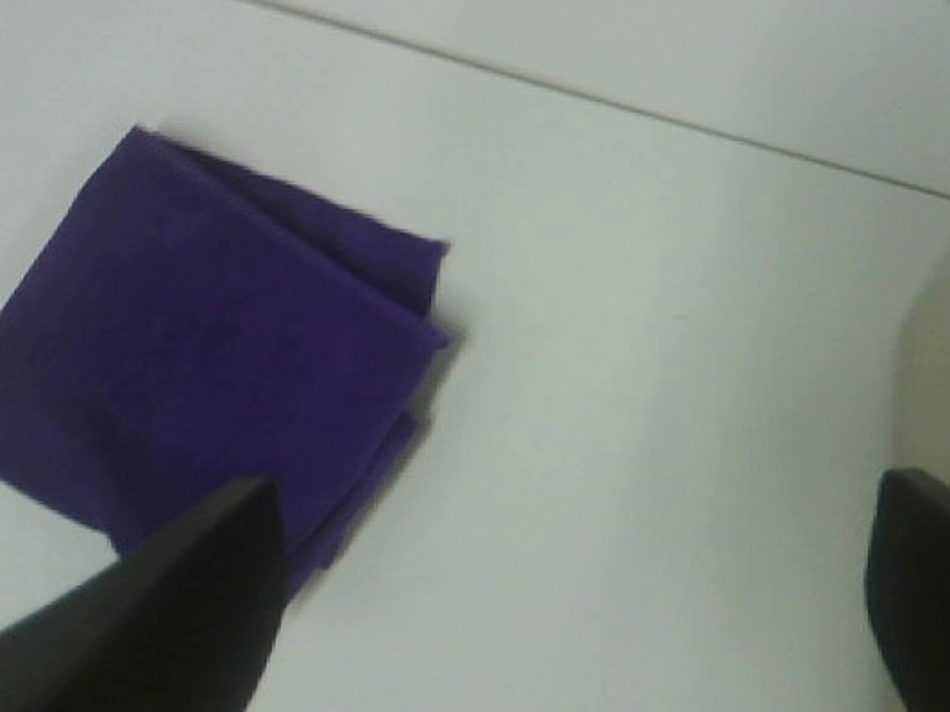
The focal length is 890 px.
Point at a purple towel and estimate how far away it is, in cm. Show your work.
Position in the image: (199, 358)
Edges: (12, 294), (410, 446)
Span in pixels = sqrt((410 - 12)^2 + (446 - 294)^2) = 426 px
Real span ≈ 16.9 cm
Distance from the camera = focal length * real span / span in pixels = 890 * 16.9 / 426 = 35.3 cm
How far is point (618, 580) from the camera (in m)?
0.371
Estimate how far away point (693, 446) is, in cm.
38.4
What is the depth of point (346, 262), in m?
0.382
